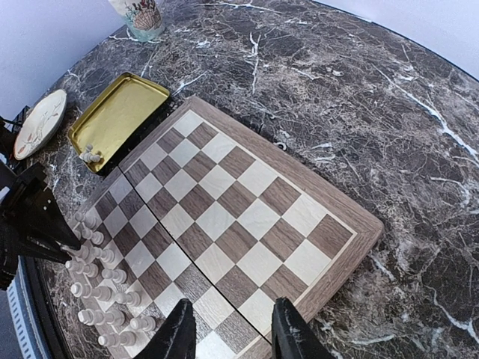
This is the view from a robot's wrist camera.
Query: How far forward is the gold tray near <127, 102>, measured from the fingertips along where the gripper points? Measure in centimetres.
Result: 37.6 centimetres ahead.
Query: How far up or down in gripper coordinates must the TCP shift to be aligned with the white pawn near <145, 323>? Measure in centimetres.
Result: Move the gripper 12.4 centimetres down.
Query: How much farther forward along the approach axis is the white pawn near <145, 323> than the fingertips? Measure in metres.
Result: The white pawn near <145, 323>: 0.066 metres.
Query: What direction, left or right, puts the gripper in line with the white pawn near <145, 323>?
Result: Going by the photo, left.
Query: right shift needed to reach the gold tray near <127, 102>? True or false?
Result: false
